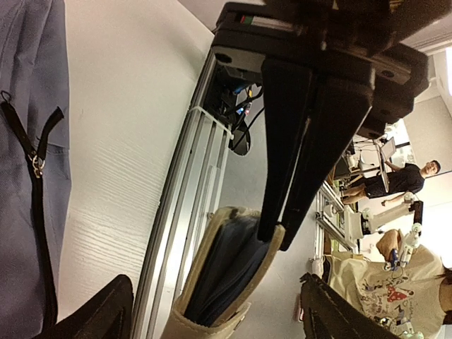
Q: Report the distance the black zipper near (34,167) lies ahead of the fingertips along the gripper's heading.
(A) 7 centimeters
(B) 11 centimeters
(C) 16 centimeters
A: (A) 7 centimeters
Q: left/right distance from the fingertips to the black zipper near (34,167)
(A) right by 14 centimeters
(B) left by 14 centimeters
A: (B) left by 14 centimeters
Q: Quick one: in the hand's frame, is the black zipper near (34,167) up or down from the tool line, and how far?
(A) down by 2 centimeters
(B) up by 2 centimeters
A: (B) up by 2 centimeters
